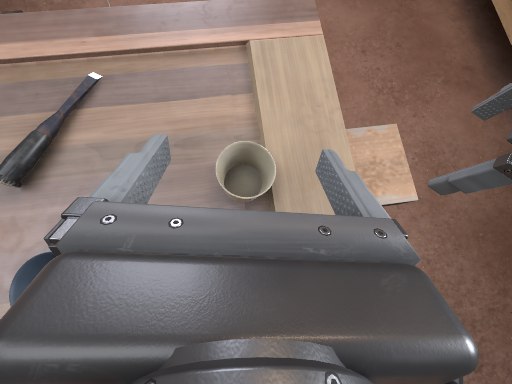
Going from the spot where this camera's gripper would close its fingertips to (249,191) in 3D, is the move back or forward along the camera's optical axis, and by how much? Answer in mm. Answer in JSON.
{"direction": "forward", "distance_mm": 237}

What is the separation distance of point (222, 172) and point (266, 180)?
7.7cm

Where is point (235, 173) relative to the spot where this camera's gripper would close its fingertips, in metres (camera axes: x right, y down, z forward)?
(-0.031, -0.006, 0.241)

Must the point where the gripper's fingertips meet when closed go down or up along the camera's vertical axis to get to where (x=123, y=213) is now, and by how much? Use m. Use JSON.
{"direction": "down", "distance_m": 0.035}

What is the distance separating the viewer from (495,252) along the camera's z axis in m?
1.089

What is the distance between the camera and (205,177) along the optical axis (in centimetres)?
40.3

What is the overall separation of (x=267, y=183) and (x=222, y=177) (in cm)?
8.1

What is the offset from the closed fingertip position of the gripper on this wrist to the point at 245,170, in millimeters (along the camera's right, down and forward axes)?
(-13, -12, 245)

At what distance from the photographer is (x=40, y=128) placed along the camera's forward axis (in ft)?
1.257

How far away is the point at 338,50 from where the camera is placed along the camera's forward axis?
4.286 feet

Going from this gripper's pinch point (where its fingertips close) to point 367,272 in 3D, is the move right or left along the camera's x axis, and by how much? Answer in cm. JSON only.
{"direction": "right", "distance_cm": 3.9}

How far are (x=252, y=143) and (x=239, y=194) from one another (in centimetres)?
10.3

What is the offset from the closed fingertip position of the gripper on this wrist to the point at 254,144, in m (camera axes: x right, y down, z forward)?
(0.005, -0.046, 0.175)

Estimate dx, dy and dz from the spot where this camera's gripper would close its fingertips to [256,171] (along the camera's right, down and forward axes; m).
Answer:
(0.008, -0.011, 0.247)

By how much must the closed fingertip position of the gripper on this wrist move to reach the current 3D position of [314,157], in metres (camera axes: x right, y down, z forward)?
(0.118, -0.037, 0.248)

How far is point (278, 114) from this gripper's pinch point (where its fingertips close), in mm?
296

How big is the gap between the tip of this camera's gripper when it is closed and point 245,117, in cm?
30.0

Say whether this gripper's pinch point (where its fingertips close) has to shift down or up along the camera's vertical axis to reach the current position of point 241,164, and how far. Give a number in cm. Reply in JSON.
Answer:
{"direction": "up", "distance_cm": 2.4}

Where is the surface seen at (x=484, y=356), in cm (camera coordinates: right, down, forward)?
(104.7, 75.4, 98.8)

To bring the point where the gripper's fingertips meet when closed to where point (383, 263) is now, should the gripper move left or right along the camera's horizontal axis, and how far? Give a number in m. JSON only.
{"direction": "right", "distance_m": 0.047}
